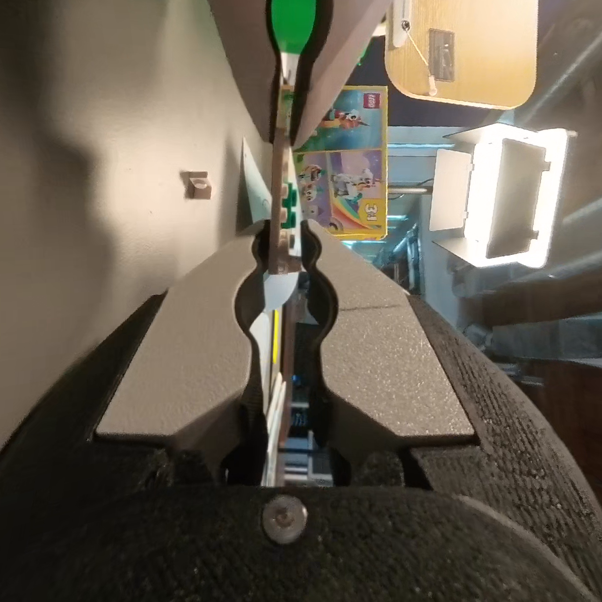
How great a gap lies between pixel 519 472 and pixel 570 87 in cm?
404.2

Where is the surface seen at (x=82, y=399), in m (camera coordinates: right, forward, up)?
(-0.041, 0.072, -0.018)

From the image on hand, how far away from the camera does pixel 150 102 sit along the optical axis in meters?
0.112

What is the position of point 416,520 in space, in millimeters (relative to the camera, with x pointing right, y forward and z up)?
(15, 54, -28)

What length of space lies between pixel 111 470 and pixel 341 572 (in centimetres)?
3.7

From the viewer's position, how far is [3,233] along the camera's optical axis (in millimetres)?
62

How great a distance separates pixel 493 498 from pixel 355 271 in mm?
60

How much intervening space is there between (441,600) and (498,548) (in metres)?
0.010

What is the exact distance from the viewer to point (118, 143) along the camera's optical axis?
9.5 cm

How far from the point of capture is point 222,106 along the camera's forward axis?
20.1 cm

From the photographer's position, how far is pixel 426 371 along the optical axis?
78 mm

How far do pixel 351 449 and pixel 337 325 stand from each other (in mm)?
26

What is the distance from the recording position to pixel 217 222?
0.201 metres

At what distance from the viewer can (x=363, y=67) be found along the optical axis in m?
1.809

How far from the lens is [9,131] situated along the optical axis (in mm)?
60

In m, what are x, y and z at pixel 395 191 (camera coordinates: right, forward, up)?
(0.211, 0.831, 0.255)

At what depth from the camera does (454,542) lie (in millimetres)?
53
